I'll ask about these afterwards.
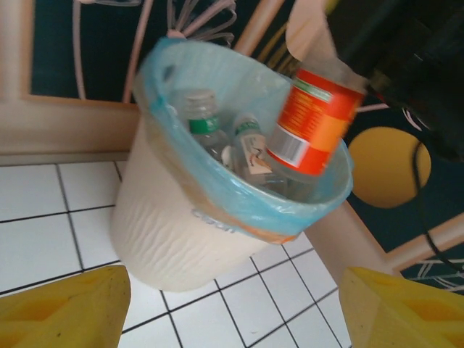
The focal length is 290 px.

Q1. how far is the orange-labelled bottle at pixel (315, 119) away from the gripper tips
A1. Approximately 16.5cm.

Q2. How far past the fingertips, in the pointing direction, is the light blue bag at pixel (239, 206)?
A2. Approximately 14.8cm.

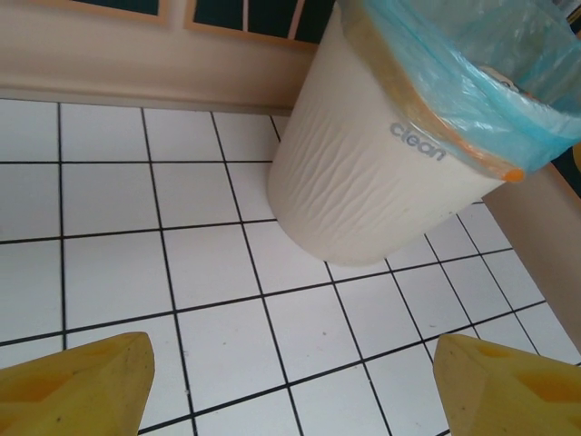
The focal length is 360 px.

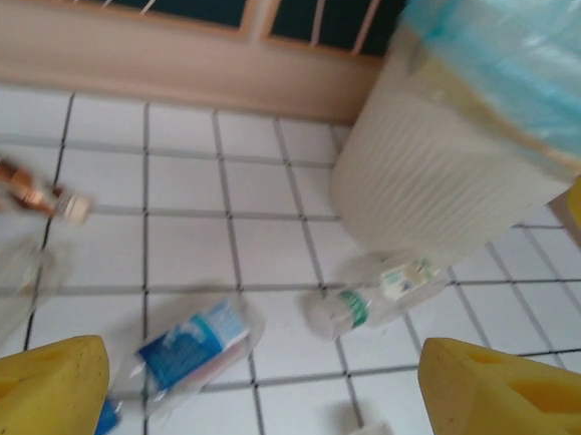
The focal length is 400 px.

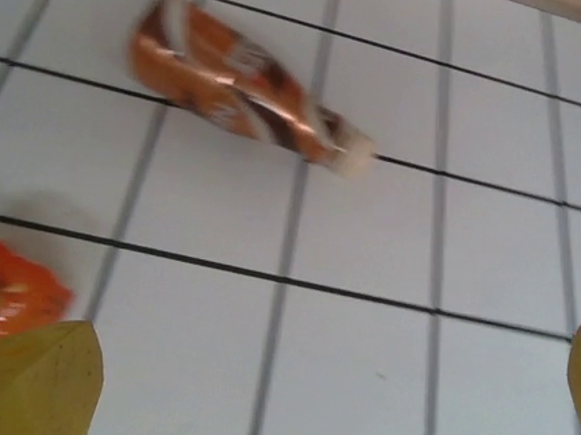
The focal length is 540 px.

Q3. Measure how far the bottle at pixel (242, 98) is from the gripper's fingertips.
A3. Approximately 24.0cm.

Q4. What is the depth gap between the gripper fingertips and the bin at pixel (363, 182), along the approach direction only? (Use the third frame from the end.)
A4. Approximately 26.2cm.

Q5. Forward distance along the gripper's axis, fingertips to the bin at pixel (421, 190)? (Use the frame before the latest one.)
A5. Approximately 31.7cm.

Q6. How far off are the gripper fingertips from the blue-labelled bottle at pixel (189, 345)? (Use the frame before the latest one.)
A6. Approximately 24.6cm.

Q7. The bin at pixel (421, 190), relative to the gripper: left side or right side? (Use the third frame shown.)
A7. Right.

